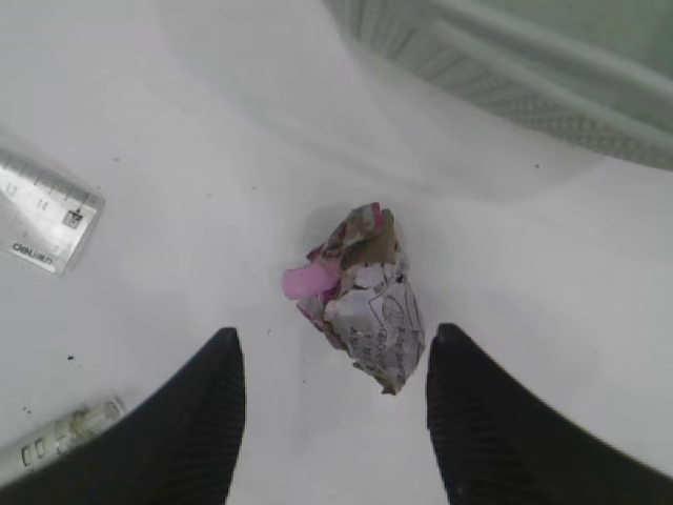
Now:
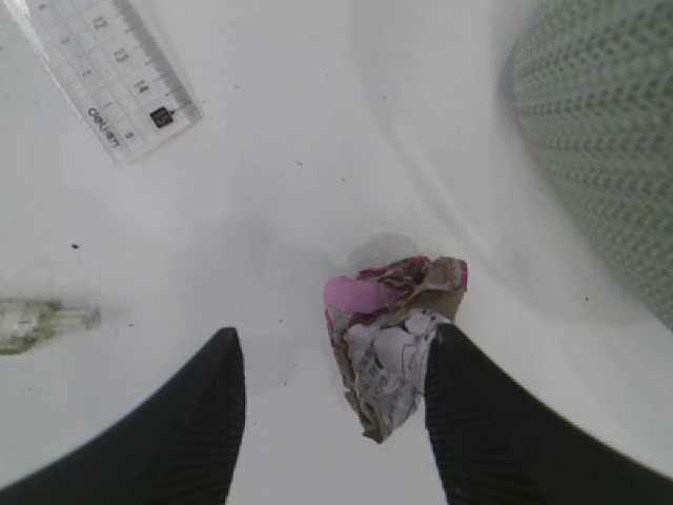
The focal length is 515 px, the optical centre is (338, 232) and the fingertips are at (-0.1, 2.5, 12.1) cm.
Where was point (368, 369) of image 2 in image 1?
[362, 334]
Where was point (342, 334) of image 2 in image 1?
[322, 316]
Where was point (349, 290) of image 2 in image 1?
[300, 278]
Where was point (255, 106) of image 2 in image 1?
[142, 166]
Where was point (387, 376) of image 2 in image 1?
[383, 331]
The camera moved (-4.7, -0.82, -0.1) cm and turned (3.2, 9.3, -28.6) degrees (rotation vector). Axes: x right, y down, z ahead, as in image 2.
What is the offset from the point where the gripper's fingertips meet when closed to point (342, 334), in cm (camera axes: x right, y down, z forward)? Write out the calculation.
Same point in image 1: (322, 316)
Lens distortion: small
With the camera's turn undone = (322, 316) rotated by (-3.2, -9.3, 28.6) degrees = (193, 308)
Shift in x = 193 - 342 = -149 px
Pixels from centre = 193 - 338 = -145 px
Depth = (focal length * move right - pixels from centre * move ahead) / shift = (515 * (-4.7) - (-145) * (-0.1)) / (-149) = (-2420.5 - 14.5) / (-149) = -2435 / (-149) = 16.3 cm
Right of the camera = (x - centre x) * depth / focal length = (342 - 338) * 16.3 / 515 = 0.1 cm
Down from the camera = (y - centre y) * depth / focal length = (334 - 232) * 16.3 / 515 = 3.2 cm
Offset = (right, down, depth) - fingertips = (0.1, 3.2, 16.3) - (-0.1, 2.5, 12.1) = (0.2, 0.7, 4.2) cm
Between the fingers? no
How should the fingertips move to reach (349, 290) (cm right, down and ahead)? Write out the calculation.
Same point in image 1: (300, 278)
Lens distortion: small
With the camera's turn undone = (300, 278) rotated by (-3.2, -9.3, 28.6) degrees = (192, 262)
Shift in x = 192 - 349 = -157 px
Pixels from centre = 192 - 338 = -146 px
Depth = (focal length * move right - pixels from centre * move ahead) / shift = (515 * (-4.7) - (-146) * (-0.1)) / (-157) = (-2420.5 - 14.6) / (-157) = -2435.1 / (-157) = 15.5 cm
Right of the camera = (x - centre x) * depth / focal length = (349 - 338) * 15.5 / 515 = 0.3 cm
Down from the camera = (y - centre y) * depth / focal length = (290 - 232) * 15.5 / 515 = 1.7 cm
Offset = (right, down, depth) - fingertips = (0.3, 1.7, 15.5) - (-0.1, 2.5, 12.1) = (0.4, -0.8, 3.4) cm
Between the fingers? no
